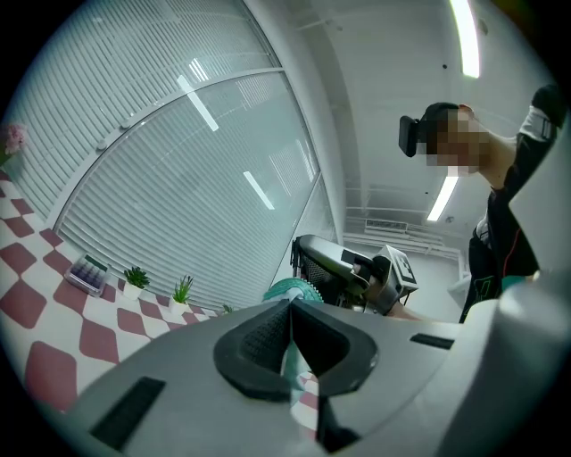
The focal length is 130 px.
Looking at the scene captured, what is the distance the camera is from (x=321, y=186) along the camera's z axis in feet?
5.001

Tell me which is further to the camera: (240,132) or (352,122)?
(352,122)

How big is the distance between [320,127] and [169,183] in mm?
1558

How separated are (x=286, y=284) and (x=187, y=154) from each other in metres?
0.587

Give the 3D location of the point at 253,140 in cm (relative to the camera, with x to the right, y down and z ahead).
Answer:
(-18.3, -49.8, 65.7)

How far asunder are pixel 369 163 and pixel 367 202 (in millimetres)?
862

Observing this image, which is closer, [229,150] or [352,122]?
[229,150]

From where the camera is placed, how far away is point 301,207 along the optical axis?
117.6 centimetres

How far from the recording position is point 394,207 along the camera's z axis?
2.312m

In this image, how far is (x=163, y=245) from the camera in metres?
0.387

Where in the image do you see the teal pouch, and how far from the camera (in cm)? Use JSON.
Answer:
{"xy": [288, 290], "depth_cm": 11.6}

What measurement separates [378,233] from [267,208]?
8.739 feet

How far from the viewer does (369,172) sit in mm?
2052

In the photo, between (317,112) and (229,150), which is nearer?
(229,150)

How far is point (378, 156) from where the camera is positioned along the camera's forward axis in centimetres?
176.5

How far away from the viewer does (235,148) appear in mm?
580

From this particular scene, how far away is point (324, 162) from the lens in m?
1.459

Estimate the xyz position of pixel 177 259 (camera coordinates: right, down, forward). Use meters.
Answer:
(-0.424, 0.115, 0.436)
